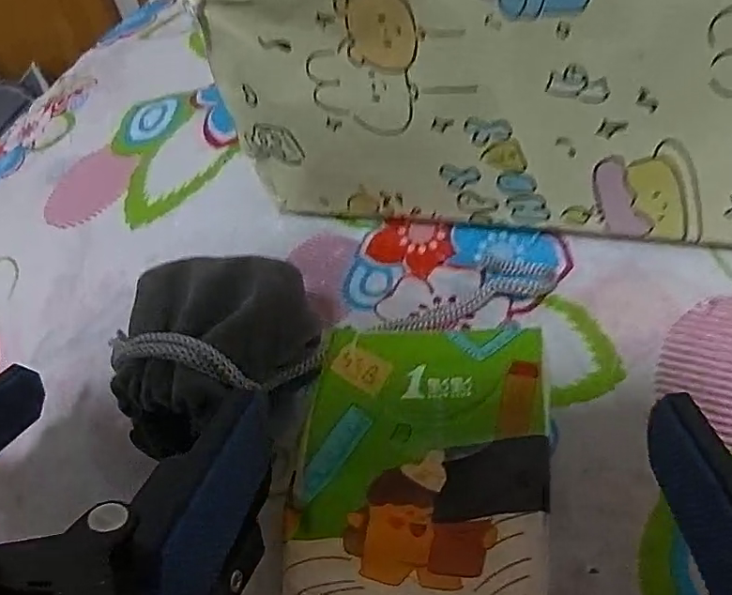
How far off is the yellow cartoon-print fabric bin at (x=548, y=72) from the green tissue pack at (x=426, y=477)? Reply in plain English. About 3.9 in.
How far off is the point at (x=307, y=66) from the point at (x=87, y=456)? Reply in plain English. About 5.4 in.
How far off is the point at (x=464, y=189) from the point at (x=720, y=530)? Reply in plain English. About 4.8 in.
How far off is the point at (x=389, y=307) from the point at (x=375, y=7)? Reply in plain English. About 3.5 in.
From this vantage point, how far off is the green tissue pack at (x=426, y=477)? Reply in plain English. That's 4.7 in.
